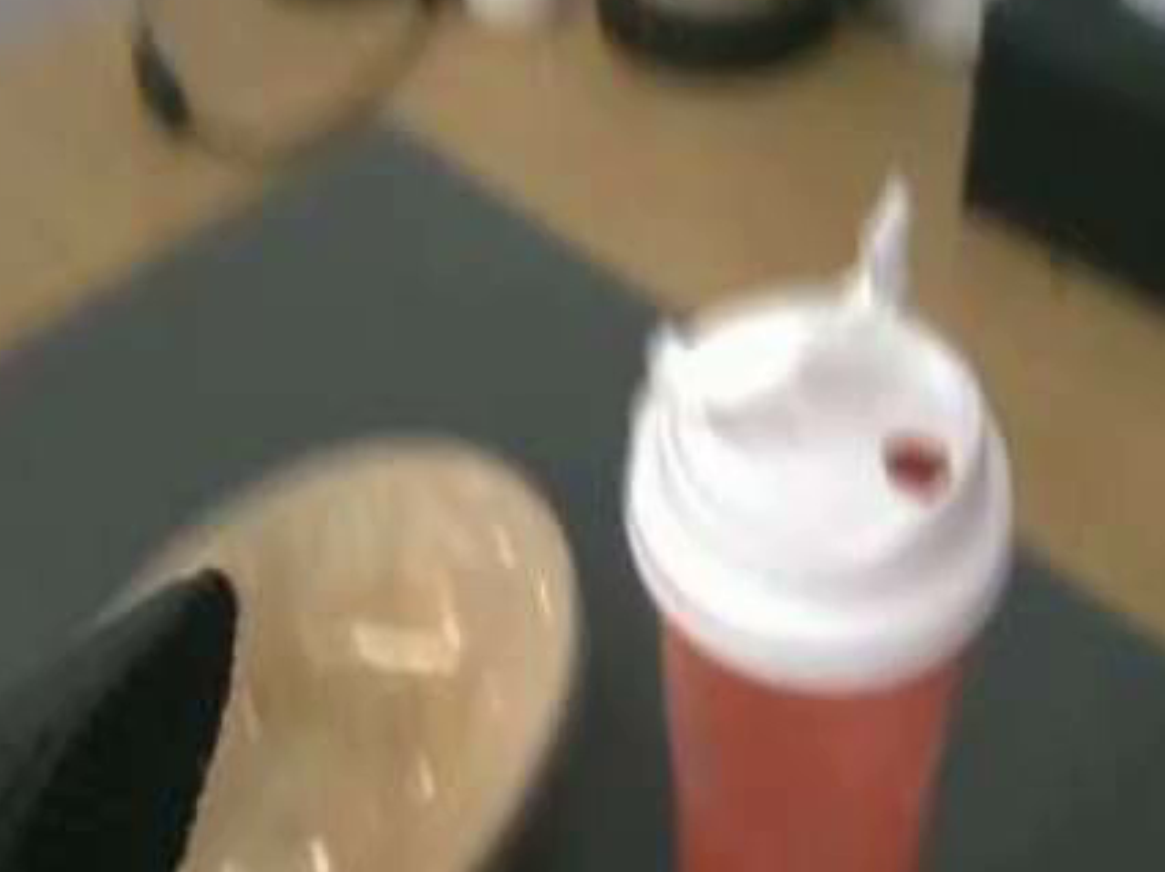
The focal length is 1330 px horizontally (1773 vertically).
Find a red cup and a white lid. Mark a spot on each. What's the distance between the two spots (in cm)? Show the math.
Red cup: at (797, 783), depth ≈ 30.5 cm
White lid: at (797, 545), depth ≈ 28.3 cm
Offset in the image plane ≈ 4.2 cm
Depth offset = 30.5 − 28.3 = 2.2 cm
Distance = √(offset in the image plane² + depth offset²) = √(4.2² + 2.2²) = 4.7 cm
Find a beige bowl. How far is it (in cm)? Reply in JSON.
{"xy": [397, 564], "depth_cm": 47.5}
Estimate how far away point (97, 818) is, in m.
0.096
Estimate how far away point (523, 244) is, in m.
0.695
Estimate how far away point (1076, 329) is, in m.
0.647
